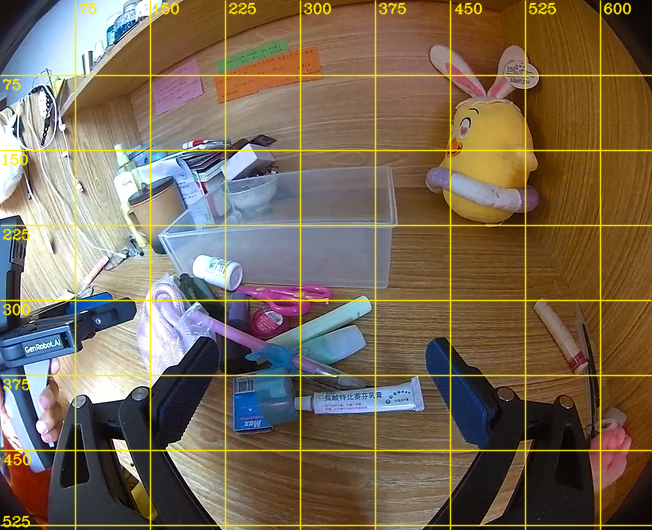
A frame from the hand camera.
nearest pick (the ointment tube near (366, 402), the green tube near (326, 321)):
the ointment tube
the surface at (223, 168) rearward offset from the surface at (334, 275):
15.2 centimeters
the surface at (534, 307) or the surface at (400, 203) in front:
the surface at (534, 307)
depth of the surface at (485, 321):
18.5 centimeters
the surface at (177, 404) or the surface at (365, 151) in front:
the surface at (177, 404)
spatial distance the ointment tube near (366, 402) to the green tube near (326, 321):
7.7 centimeters
